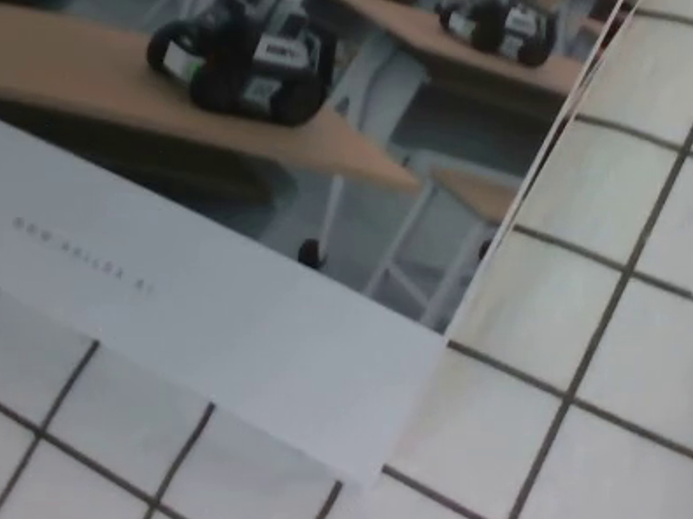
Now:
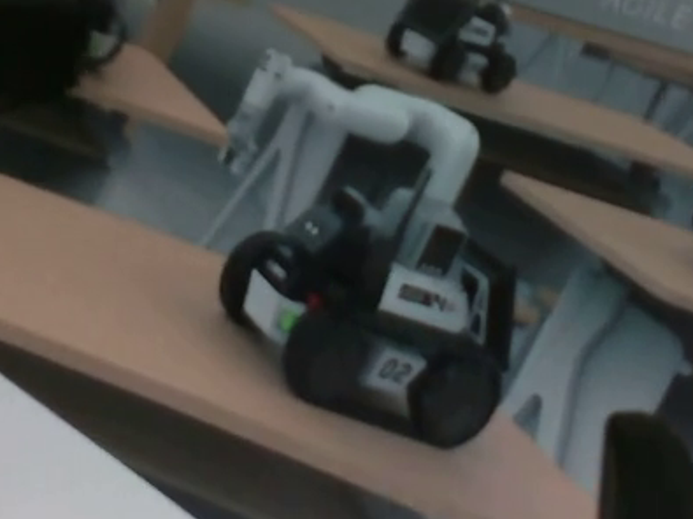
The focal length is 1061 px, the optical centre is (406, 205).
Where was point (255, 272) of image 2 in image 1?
[172, 42]
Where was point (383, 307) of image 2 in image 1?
[255, 57]
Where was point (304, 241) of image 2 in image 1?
[205, 24]
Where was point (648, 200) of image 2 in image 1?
[410, 0]
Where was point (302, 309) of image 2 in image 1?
[203, 61]
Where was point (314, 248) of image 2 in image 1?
[212, 28]
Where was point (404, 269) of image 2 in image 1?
[270, 36]
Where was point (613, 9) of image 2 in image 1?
out of view
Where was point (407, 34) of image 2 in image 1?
out of view
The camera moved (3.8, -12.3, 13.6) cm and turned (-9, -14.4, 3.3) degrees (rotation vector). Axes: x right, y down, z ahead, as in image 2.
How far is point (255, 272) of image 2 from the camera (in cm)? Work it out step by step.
Match in image 1: (172, 42)
Lens distortion: small
With the camera's turn undone = (172, 42) rotated by (9, 14.4, -3.3) degrees = (425, -122)
Shift in y = -122 - 272 = -394 px
Pixels from centre = -122 - 205 = -327 px
Depth = (focal length * move down - pixels from centre * move ahead) / shift = (1061 * (-12.3) - (-327) * 13.6) / (-394) = (-13050.3 - (-4447.2)) / (-394) = -8603.1 / (-394) = 21.8 cm
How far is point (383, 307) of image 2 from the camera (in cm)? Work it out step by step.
Match in image 1: (255, 57)
Lens distortion: small
With the camera's turn undone = (255, 57) rotated by (9, 14.4, -3.3) degrees = (509, -116)
Shift in y = -116 - 307 = -423 px
Pixels from centre = -116 - 205 = -321 px
Depth = (focal length * move down - pixels from centre * move ahead) / shift = (1061 * (-12.3) - (-321) * 13.6) / (-423) = (-13050.3 - (-4365.6)) / (-423) = -8684.7 / (-423) = 20.5 cm
